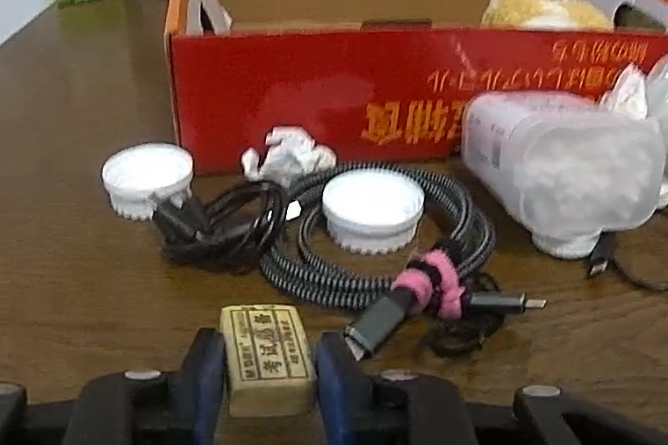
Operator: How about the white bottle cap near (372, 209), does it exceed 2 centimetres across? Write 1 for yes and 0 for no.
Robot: 1
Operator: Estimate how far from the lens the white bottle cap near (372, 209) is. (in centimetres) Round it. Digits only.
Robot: 26
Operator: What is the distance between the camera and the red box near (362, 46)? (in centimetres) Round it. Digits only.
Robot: 28
